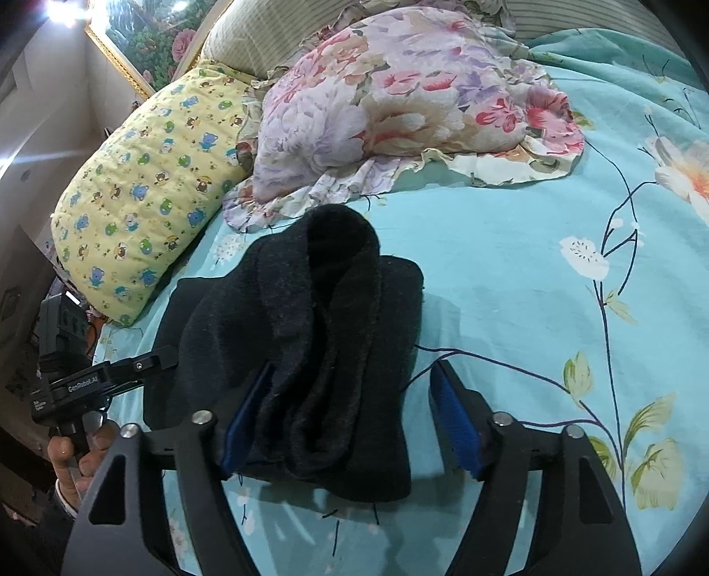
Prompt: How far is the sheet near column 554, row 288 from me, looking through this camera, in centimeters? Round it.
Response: Around 12 centimeters.

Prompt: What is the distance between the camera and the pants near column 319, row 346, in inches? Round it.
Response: Around 4 inches.

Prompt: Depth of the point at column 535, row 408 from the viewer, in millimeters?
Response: 97 millimeters, roughly.

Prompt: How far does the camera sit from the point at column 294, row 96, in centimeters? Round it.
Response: Somewhere near 29 centimeters.

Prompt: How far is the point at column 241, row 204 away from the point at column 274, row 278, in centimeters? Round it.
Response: Around 36 centimeters.

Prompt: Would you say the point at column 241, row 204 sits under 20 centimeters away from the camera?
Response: No.

